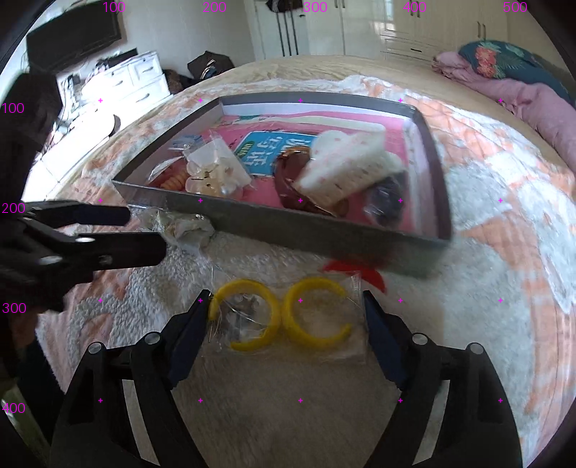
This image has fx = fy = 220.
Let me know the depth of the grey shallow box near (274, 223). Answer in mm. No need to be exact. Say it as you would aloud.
One hundred twenty-nine millimetres
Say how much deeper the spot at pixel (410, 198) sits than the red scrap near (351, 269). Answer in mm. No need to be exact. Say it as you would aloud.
Thirty-one millimetres
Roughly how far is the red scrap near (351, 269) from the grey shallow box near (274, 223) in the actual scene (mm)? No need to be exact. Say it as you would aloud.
Fifty-five millimetres
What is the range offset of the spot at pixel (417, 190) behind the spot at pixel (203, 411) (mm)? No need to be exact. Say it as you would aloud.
Eighty-eight millimetres
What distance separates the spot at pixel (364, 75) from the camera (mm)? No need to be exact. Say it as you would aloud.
Five hundred forty-three millimetres
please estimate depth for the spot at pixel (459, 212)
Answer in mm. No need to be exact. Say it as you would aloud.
One hundred forty-two millimetres
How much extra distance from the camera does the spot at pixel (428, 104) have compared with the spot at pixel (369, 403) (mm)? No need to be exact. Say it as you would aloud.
One hundred eighty-five millimetres
